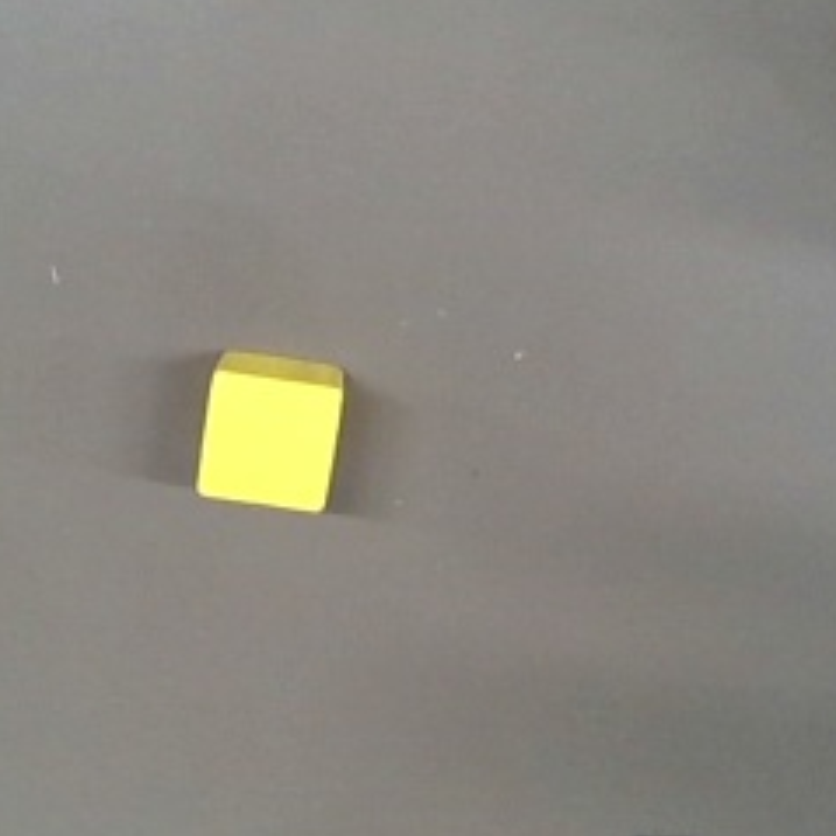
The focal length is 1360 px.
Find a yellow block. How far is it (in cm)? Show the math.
Pixel: (274, 407)
Edge pixels: (208, 421), (332, 442)
Size in the image = sqrt((332 - 208)^2 + (442 - 421)^2) = 126 px
Real size ≈ 4.7 cm
Distance = focal length * real size / size in the image = 1360 * 4.7 / 126 = 50.7 cm
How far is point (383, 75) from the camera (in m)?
0.535
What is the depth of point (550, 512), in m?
0.567
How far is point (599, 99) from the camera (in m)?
0.536
